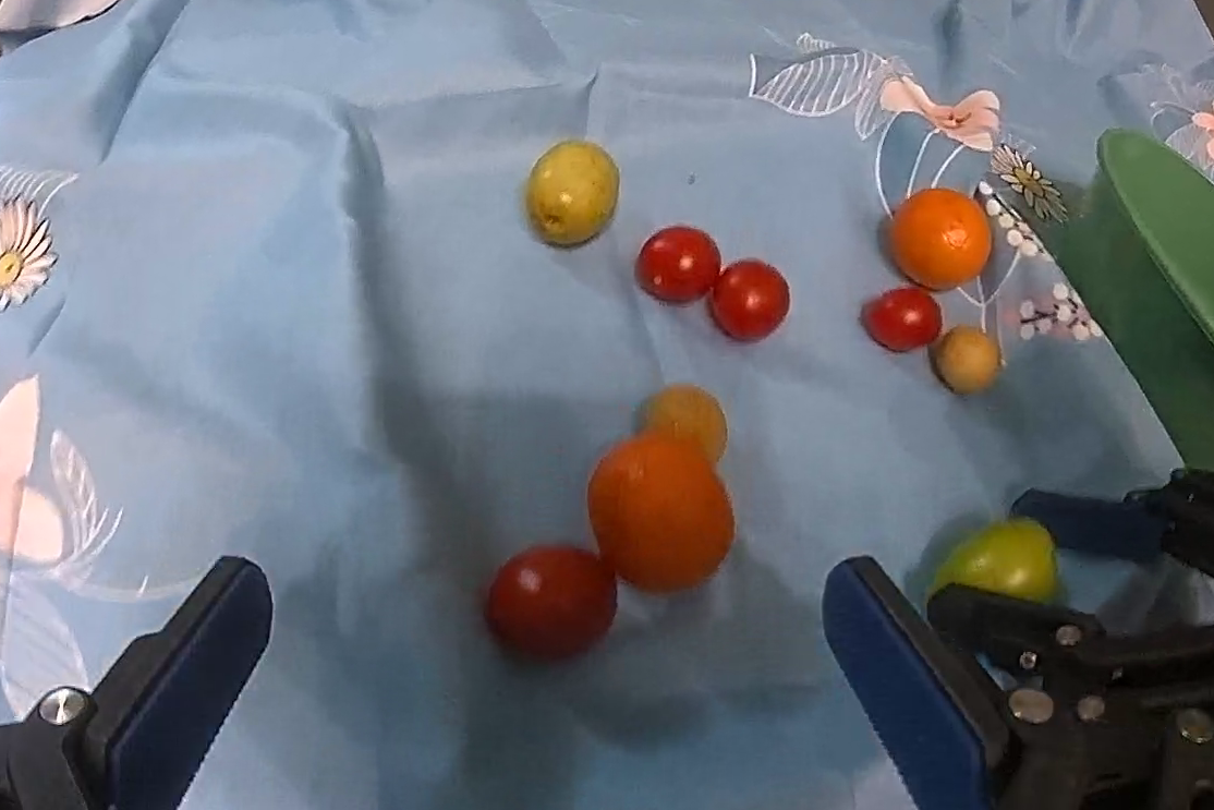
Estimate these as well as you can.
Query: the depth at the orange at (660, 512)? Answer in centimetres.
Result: 15.4 cm
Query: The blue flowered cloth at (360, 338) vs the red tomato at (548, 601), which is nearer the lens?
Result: the red tomato
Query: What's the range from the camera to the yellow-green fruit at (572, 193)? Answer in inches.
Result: 9.2 in
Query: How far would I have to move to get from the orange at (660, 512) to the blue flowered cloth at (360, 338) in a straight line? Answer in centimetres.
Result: 9.4 cm
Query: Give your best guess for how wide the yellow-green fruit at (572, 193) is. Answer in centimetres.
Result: 3.6 cm
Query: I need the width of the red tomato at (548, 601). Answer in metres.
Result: 0.032 m
